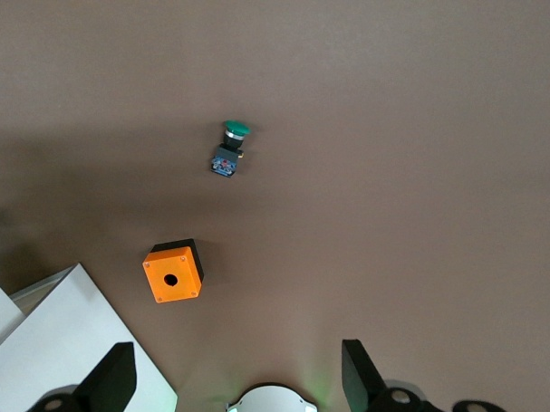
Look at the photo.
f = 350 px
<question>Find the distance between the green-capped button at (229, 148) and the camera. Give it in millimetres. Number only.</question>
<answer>525</answer>
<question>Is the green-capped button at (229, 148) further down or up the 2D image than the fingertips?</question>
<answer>up</answer>
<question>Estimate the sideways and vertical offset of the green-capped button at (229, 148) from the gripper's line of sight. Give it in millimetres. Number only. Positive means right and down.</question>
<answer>[-34, -121]</answer>
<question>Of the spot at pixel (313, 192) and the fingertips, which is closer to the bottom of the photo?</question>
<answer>the fingertips</answer>
